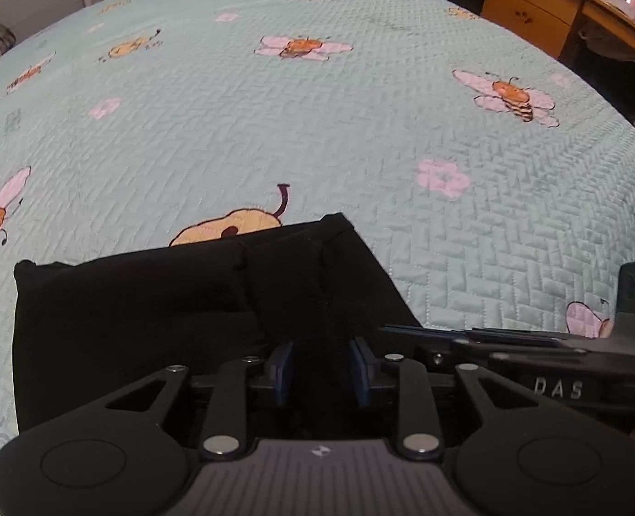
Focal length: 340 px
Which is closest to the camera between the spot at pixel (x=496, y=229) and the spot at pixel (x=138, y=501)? the spot at pixel (x=138, y=501)
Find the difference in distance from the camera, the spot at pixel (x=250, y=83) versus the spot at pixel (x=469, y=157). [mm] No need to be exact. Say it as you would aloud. sixty-nine millimetres
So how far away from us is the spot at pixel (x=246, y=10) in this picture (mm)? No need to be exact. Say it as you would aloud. five hundred seventy-six millimetres
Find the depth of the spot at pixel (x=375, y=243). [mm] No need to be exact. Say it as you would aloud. two hundred fifty-eight millimetres
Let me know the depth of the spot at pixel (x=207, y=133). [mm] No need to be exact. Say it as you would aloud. three hundred thirty-one millimetres
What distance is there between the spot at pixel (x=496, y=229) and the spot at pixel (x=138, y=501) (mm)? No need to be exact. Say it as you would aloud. three hundred four millimetres
